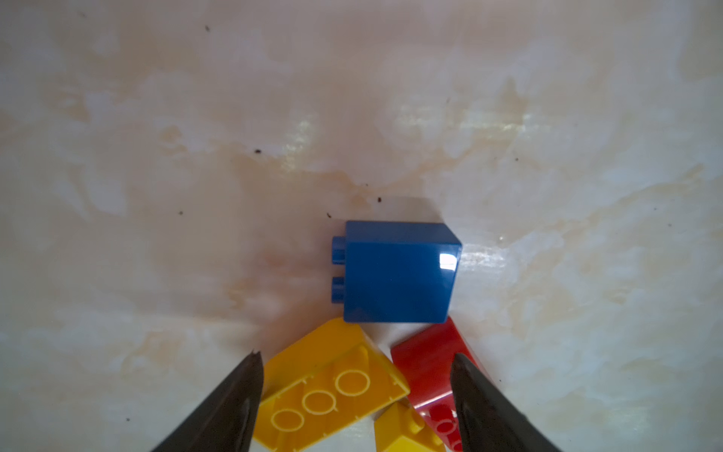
Estimate the width of the small glossy blue plastic brick at (400,259): is it below 1 inch?
A. No
B. Yes
Answer: A
For the yellow lego brick at (332,380) to reach the small glossy blue plastic brick at (400,259), which vertical direction in the image does it need to move?
A. up
B. down
Answer: A
